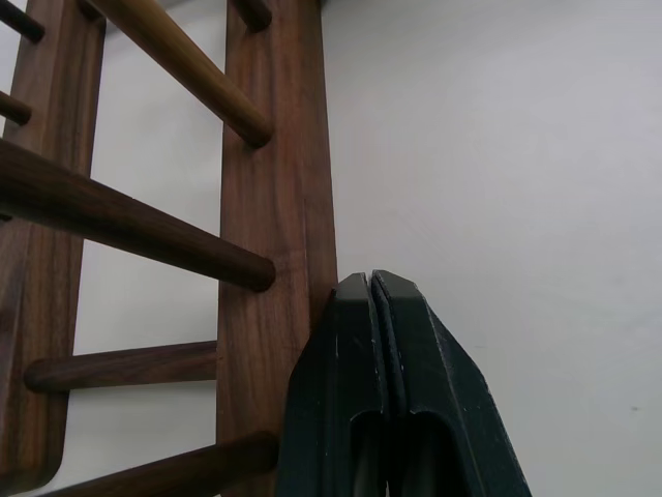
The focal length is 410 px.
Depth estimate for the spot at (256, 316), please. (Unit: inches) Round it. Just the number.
4
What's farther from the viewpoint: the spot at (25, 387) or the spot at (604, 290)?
spot at (25, 387)
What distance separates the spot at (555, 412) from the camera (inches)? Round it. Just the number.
4
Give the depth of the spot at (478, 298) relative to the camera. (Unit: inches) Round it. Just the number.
4
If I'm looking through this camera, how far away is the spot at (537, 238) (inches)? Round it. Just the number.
4
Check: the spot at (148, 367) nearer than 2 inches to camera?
Nope.
